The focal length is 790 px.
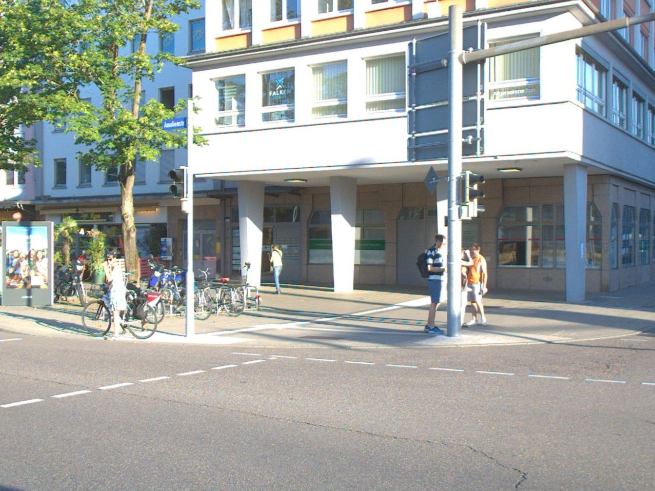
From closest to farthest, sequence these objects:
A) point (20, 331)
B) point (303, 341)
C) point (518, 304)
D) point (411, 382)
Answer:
point (411, 382)
point (303, 341)
point (20, 331)
point (518, 304)

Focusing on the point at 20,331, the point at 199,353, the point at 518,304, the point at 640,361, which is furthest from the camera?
the point at 518,304

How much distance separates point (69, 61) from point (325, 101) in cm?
816

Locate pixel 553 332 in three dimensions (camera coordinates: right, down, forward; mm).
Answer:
(4663, 1715, 16353)

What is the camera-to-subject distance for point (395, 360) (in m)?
12.0

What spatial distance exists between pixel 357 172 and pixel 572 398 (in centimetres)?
1900

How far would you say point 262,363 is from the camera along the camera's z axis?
11.6 m

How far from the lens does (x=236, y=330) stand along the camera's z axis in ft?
54.0

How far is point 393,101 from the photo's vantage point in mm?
25094

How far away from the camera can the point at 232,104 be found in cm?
2901

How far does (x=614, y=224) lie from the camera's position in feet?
95.7

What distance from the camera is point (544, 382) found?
32.0ft

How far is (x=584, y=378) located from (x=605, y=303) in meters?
13.8

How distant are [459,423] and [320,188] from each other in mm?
26992

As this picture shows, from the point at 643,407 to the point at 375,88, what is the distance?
1862 centimetres

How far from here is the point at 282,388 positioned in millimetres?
9173

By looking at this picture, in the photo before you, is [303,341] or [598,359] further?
[303,341]

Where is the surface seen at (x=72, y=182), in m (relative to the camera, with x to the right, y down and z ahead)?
(-13.77, -3.26, 42.28)

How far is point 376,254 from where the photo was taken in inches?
1288

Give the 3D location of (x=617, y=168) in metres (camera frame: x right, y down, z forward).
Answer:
(9.98, -2.54, 27.30)

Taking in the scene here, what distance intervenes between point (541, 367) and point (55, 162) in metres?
37.2

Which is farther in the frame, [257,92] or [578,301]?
[257,92]

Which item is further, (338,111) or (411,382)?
(338,111)
